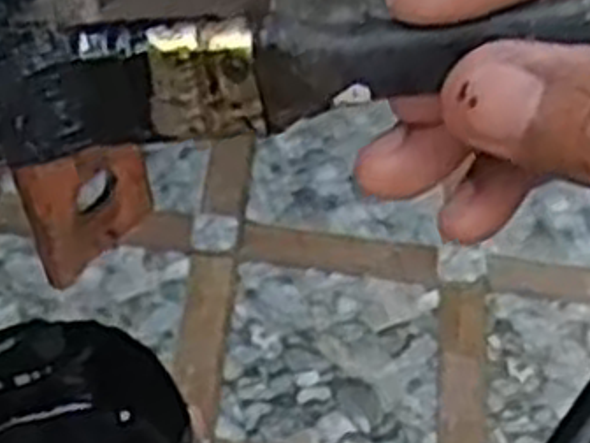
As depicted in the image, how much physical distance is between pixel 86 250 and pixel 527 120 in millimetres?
125

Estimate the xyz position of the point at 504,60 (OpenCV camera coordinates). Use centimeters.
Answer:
(3.5, -2.7, 20.1)

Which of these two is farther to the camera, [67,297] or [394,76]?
[67,297]

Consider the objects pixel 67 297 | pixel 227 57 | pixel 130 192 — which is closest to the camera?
pixel 227 57

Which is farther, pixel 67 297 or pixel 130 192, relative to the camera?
pixel 67 297

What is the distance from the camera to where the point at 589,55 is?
20.1 centimetres

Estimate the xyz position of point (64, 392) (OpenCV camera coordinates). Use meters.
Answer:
(-0.063, 0.046, 0.323)

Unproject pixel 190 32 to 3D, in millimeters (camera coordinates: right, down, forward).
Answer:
(-18, -32, 209)

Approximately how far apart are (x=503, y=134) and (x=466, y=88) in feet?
0.035

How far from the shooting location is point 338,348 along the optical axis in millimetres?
1716

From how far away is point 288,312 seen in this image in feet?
5.702

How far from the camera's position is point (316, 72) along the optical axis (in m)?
0.211

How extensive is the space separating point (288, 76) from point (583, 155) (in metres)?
0.053

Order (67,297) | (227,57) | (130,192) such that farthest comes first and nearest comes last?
(67,297) > (130,192) > (227,57)

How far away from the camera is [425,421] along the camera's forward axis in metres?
1.663

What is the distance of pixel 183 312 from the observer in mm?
1729

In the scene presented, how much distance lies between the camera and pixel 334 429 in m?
1.638

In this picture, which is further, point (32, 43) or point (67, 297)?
point (67, 297)

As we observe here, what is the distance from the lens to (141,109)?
218mm

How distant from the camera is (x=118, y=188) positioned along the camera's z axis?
288mm

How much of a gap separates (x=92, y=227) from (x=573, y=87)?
0.428 feet

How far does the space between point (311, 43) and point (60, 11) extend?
65mm
